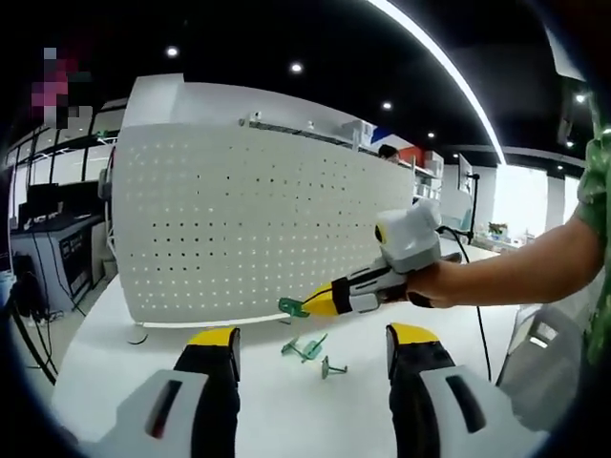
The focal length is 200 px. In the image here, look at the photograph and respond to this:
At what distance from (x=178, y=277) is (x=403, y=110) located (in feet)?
13.010

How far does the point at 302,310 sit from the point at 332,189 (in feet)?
0.824

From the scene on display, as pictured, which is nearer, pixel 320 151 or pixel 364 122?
pixel 320 151

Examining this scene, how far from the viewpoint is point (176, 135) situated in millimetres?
244

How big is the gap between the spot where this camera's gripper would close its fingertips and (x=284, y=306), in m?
0.143

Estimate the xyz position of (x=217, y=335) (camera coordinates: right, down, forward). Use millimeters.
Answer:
(-51, 55, 91)

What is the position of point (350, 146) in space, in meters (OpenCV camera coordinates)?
(0.587, -1.272, 2.716)

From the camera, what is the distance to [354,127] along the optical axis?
2729 mm

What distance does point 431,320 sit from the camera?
408 mm

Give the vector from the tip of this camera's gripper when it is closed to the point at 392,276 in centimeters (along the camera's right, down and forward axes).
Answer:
(9.5, -0.2, 8.7)

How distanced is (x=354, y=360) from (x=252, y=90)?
10.434 feet

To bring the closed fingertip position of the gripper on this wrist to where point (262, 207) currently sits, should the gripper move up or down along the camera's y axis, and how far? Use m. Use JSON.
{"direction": "up", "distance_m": 0.096}

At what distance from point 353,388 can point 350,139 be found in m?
3.118

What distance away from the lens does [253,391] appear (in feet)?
0.693

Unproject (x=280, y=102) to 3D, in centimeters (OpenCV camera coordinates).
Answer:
(-45.3, -195.7, 253.5)

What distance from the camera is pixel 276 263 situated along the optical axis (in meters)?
0.380

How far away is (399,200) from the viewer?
1.681 ft

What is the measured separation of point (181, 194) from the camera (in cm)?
27.4

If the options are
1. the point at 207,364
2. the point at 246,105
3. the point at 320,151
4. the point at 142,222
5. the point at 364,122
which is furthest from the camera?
the point at 364,122

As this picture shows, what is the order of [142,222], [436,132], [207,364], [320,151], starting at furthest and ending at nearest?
[436,132]
[320,151]
[142,222]
[207,364]

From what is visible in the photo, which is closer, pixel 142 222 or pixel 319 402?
pixel 319 402

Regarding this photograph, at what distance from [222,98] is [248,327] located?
2.922 metres

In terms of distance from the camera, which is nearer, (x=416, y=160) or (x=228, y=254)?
(x=228, y=254)

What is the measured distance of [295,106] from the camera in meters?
2.663

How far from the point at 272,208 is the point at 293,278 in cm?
14.9

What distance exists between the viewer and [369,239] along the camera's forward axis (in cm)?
48.5

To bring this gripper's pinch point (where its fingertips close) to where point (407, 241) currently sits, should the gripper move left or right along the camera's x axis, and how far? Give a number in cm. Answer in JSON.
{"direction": "right", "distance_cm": 10.5}
